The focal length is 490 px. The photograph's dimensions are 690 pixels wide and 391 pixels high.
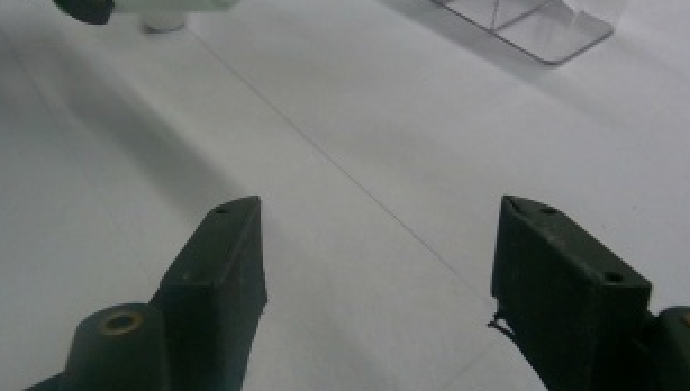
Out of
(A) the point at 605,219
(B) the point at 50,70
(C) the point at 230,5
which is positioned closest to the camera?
(C) the point at 230,5

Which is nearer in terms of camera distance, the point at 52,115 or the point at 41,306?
the point at 41,306

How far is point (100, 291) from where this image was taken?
0.183m

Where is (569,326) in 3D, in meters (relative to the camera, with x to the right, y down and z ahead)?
(0.035, 0.020, 0.075)

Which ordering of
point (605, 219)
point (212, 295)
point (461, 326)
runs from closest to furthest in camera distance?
point (212, 295) → point (461, 326) → point (605, 219)

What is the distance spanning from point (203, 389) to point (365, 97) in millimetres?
198

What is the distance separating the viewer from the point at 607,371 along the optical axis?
0.072 m

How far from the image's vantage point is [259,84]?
26.1cm

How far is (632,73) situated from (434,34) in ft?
0.347

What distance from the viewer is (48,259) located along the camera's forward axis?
0.633ft

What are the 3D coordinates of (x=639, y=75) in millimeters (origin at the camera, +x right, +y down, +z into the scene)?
(152, -62, 254)

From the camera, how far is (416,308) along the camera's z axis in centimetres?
17.4

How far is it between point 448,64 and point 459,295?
0.462ft

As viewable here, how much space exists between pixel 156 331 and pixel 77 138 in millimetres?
210

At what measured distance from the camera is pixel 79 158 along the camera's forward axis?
22.9cm

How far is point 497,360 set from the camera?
161 mm

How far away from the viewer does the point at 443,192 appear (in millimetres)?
209

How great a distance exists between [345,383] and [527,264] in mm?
92

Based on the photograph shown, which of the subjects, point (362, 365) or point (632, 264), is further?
point (632, 264)

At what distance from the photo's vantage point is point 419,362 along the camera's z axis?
162mm

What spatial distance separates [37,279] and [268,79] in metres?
0.145

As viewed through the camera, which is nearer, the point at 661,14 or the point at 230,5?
the point at 230,5

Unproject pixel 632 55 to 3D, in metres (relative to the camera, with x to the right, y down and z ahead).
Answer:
(0.155, -0.075, 0.265)
